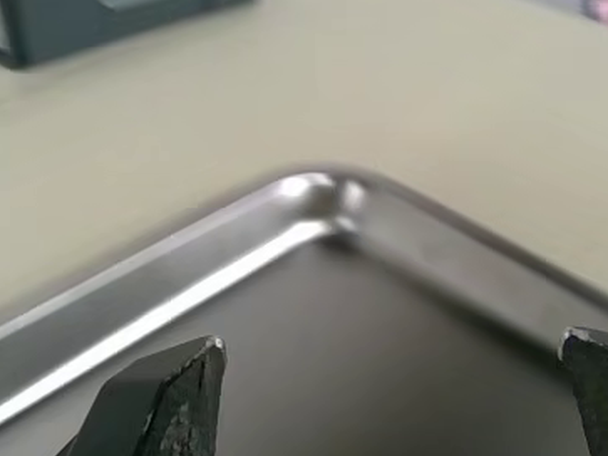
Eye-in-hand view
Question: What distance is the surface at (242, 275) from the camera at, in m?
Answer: I'd say 0.285 metres.

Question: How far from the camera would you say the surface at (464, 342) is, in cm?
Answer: Around 26.2 centimetres.

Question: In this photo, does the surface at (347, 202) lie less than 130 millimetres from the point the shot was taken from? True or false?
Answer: false

